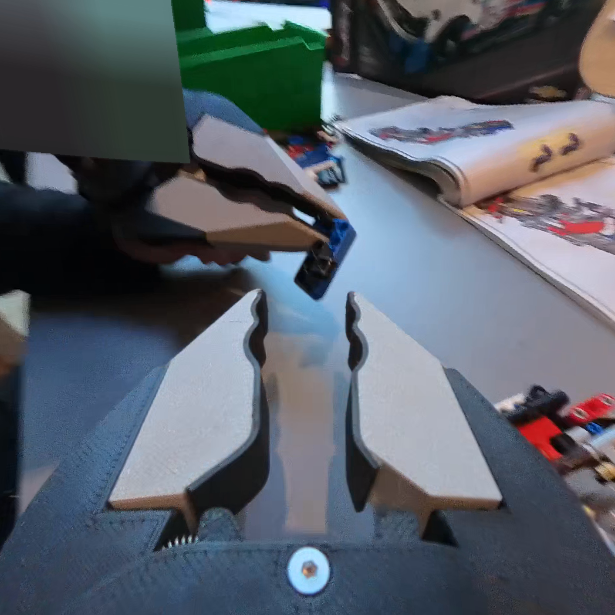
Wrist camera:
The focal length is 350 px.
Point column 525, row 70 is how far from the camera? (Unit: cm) approx. 47.7 cm
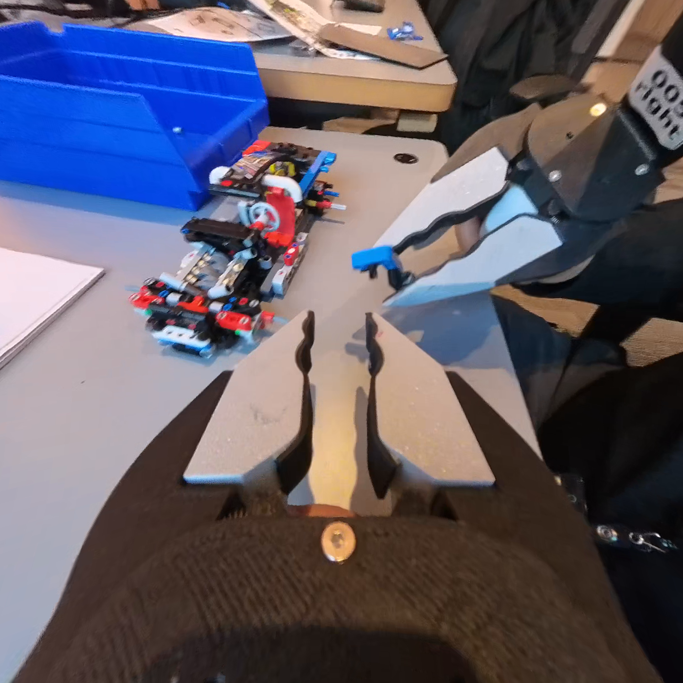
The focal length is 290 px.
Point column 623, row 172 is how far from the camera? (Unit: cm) approx. 15.0 cm
